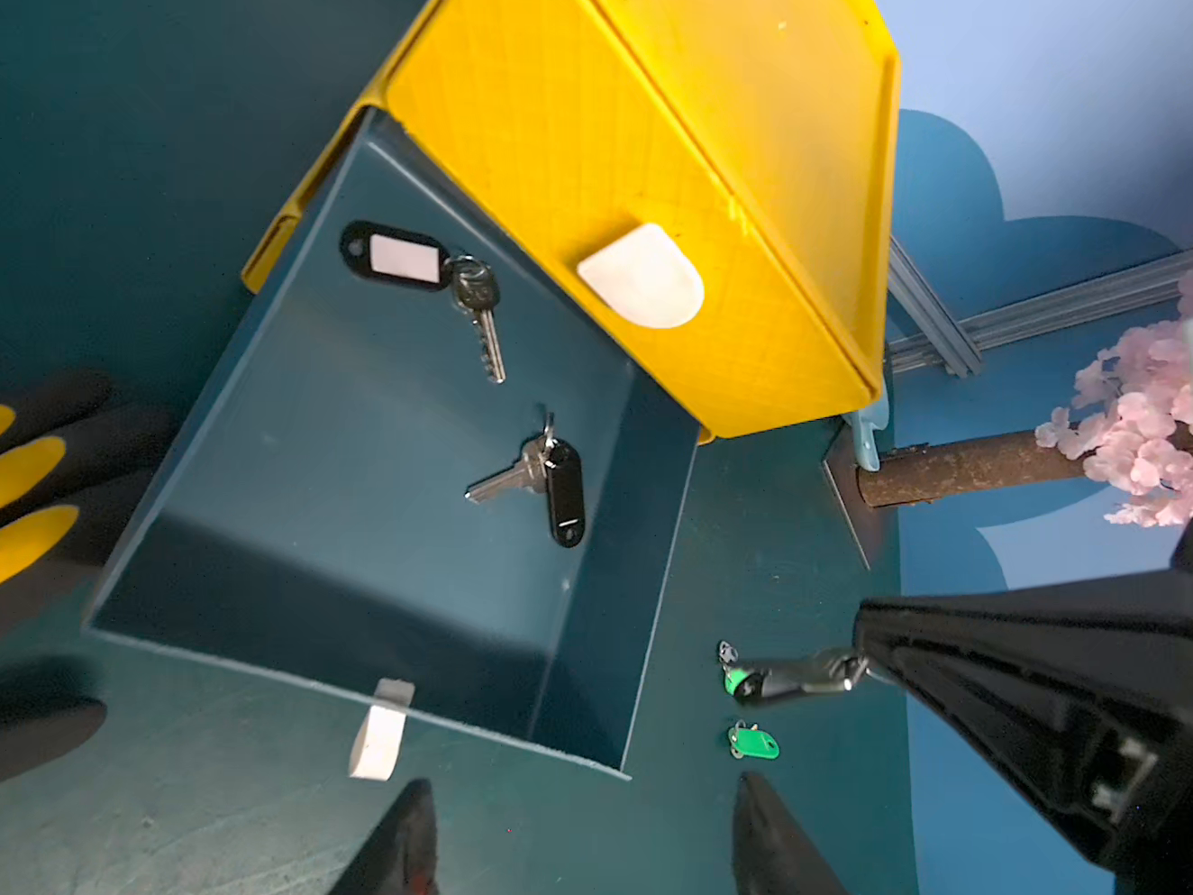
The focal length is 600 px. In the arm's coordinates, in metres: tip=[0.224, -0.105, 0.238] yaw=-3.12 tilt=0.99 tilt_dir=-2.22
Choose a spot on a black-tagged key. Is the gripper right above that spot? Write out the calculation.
Black-tagged key: at (558, 481)
Spot straight below the gripper: (222, 659)
Error right in the image ≈ 0.110 m
Error up in the image ≈ 0.071 m
Image right, in the arm's axes = (cos(yaw), sin(yaw)) = (cos(-3.12), sin(-3.12)) = (-1.000, -0.022)
Image up, in the arm's axes = (-sin(yaw), cos(yaw)) = (0.022, -1.000)
Move = error right * image right + error up * image up = 0.110 * (-1.000, -0.022) + 0.071 * (0.022, -1.000) = (-0.108, -0.073) m
New position = tip + move = (0.224, -0.105) + (-0.108, -0.073) = (0.116, -0.178) m
Distance to move = sqrt((-0.108)^2 + (-0.073)^2) = 0.130 m
Lined up (within 0.02 m)? 0.130 >= 0.02, so no
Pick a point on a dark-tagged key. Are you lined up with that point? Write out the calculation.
Dark-tagged key: at (800, 676)
Spot straight below the gripper: (222, 659)
Error right in the image ≈ 0.116 m
Error up in the image ≈ 0.000 m
Image right, in the arm's axes = (cos(yaw), sin(yaw)) = (cos(-3.12), sin(-3.12)) = (-1.000, -0.022)
Image up, in the arm's axes = (-sin(yaw), cos(yaw)) = (0.022, -1.000)
Move = error right * image right + error up * image up = 0.116 * (-1.000, -0.022) + 0.000 * (0.022, -1.000) = (-0.116, -0.003) m
New position = tip + move = (0.224, -0.105) + (-0.116, -0.003) = (0.108, -0.108) m
Distance to move = sqrt((-0.116)^2 + (-0.003)^2) = 0.116 m
Lined up (within 0.02 m)? 0.116 >= 0.02, so no
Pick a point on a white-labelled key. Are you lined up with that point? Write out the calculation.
White-labelled key: at (427, 266)
Spot straight below the gripper: (222, 659)
Error right in the image ≈ 0.036 m
Error up in the image ≈ 0.146 m
Image right, in the arm's axes = (cos(yaw), sin(yaw)) = (cos(-3.12), sin(-3.12)) = (-1.000, -0.022)
Image up, in the arm's axes = (-sin(yaw), cos(yaw)) = (0.022, -1.000)
Move = error right * image right + error up * image up = 0.036 * (-1.000, -0.022) + 0.146 * (0.022, -1.000) = (-0.033, -0.147) m
New position = tip + move = (0.224, -0.105) + (-0.033, -0.147) = (0.191, -0.252) m
Distance to move = sqrt((-0.033)^2 + (-0.147)^2) = 0.151 m
Lined up (within 0.02 m)? 0.151 >= 0.02, so no
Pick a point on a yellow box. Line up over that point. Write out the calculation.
Yellow box: at (623, 87)
Spot straight below the gripper: (222, 659)
Error right in the image ≈ 0.024 m
Error up in the image ≈ 0.141 m
Image right, in the arm's axes = (cos(yaw), sin(yaw)) = (cos(-3.12), sin(-3.12)) = (-1.000, -0.022)
Image up, in the arm's axes = (-sin(yaw), cos(yaw)) = (0.022, -1.000)
Move = error right * image right + error up * image up = 0.024 * (-1.000, -0.022) + 0.141 * (0.022, -1.000) = (-0.021, -0.142) m
New position = tip + move = (0.224, -0.105) + (-0.021, -0.142) = (0.203, -0.247) m
Distance to move = sqrt((-0.021)^2 + (-0.142)^2) = 0.144 m
Lined up already (within 0.02 m)? 0.144 >= 0.02, so no
